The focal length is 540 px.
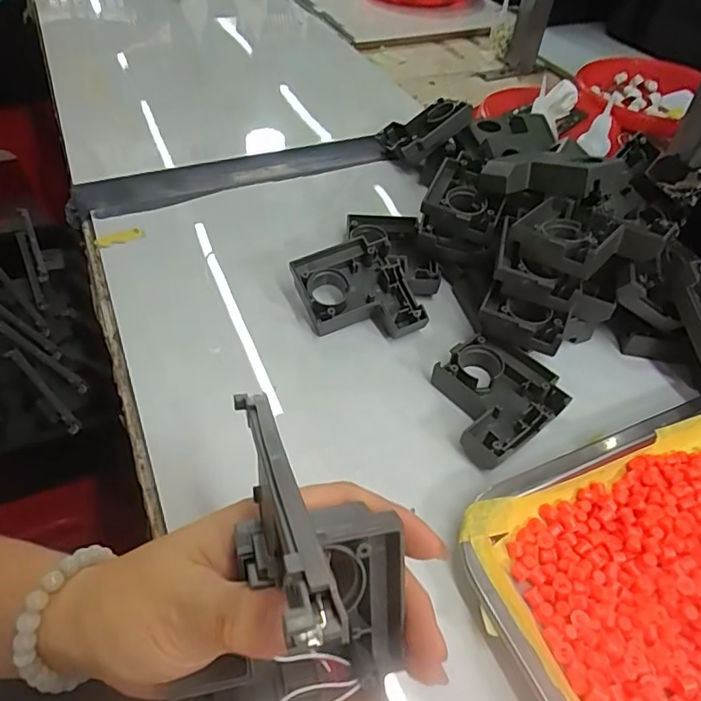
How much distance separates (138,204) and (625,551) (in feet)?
1.550

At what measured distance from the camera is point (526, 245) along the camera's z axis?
354 millimetres

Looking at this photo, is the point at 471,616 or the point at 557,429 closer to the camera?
the point at 471,616

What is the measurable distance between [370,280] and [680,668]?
11.73 inches

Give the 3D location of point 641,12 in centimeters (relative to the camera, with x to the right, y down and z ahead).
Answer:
(45.9, -53.3, 84.7)

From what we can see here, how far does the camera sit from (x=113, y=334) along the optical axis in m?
0.395

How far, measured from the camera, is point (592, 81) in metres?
0.713

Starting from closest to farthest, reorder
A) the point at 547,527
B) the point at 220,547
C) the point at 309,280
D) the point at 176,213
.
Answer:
1. the point at 220,547
2. the point at 547,527
3. the point at 309,280
4. the point at 176,213

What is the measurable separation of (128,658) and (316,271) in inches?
10.97

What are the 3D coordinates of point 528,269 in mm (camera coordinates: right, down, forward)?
(117, -53, 352)

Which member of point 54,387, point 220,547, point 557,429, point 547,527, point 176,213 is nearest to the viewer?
point 220,547

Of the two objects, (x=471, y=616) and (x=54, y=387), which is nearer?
(x=471, y=616)

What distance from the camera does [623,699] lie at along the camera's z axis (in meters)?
0.240

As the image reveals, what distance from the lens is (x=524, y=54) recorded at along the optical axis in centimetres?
75.6

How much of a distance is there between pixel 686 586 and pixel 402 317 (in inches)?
9.10

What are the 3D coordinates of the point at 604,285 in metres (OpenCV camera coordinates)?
(0.179, -0.046, 0.379)

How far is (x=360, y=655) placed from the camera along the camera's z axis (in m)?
0.208

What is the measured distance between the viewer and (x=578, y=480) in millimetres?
313

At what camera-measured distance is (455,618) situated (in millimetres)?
270

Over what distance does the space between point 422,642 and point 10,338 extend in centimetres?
54.9

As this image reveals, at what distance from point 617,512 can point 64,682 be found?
0.283 metres

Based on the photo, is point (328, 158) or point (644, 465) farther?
point (328, 158)

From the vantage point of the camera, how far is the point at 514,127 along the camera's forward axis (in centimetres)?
50.1
